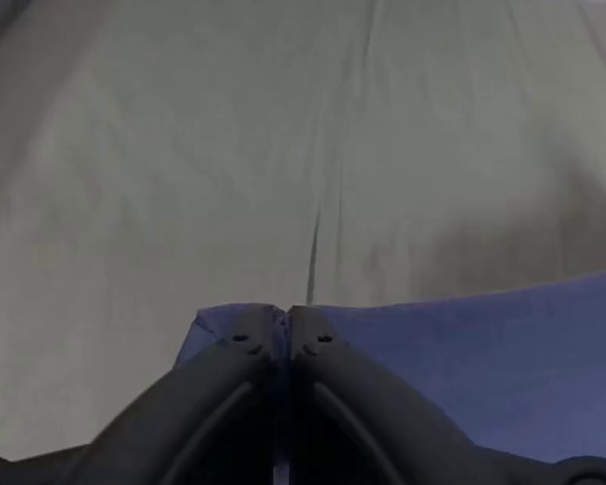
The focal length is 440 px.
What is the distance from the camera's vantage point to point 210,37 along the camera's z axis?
0.62 m

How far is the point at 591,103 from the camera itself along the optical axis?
624 millimetres

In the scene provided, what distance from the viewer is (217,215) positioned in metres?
0.46

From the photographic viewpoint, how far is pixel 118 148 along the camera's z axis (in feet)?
1.62

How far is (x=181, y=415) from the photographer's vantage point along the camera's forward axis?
0.238ft

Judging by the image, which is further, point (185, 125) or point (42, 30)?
point (42, 30)

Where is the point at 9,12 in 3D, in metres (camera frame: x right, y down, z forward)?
(-0.546, -0.389, 0.615)

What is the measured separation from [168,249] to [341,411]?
0.39 m

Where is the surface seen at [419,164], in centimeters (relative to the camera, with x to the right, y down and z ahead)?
(14.2, -9.0, 52.4)

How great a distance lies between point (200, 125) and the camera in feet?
1.72

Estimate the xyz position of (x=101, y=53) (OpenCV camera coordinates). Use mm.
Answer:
(-313, -276, 586)

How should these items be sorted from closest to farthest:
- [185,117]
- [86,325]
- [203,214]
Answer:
[86,325], [203,214], [185,117]

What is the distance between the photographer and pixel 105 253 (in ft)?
1.40

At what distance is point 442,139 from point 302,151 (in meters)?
0.19

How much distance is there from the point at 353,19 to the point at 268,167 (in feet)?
1.19

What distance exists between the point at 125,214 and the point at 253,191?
5.56 inches

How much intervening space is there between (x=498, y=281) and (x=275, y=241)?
0.24 metres

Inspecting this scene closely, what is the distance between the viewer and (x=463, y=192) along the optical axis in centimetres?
50.8

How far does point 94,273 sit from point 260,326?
0.37 meters

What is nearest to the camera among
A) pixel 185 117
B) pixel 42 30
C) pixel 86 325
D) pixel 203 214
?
pixel 86 325

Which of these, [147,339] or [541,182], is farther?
[541,182]

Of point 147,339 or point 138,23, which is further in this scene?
point 138,23

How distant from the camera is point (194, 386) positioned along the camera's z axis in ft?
0.27
